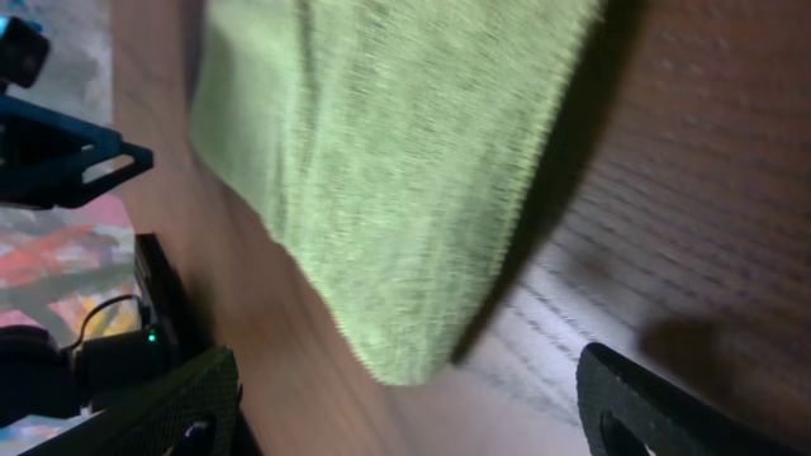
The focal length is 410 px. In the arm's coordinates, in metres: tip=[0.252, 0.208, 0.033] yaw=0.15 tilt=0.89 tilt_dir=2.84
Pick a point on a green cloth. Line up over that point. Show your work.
Green cloth: pixel (379, 165)
Spot straight below the gripper: (514, 332)
Gap right in the image ≈ -0.065 m
Gap up in the image ≈ 0.053 m
Image right, in the arm's axes = (cos(yaw), sin(yaw)) = (cos(0.15), sin(0.15)) = (0.989, 0.149)
Image up, in the arm's axes = (-sin(yaw), cos(yaw)) = (-0.149, 0.989)
Move = gap right × image right + gap up × image up = -0.065 × (0.989, 0.149) + 0.053 × (-0.149, 0.989) = (-0.072, 0.043) m
New position = tip + move = (0.252, 0.208) + (-0.072, 0.043) = (0.180, 0.251) m
Length of the move = √((-0.072)² + 0.043²) = 0.084 m
Lined up already (within 0.02 m)? 0.084 ≥ 0.02, so no
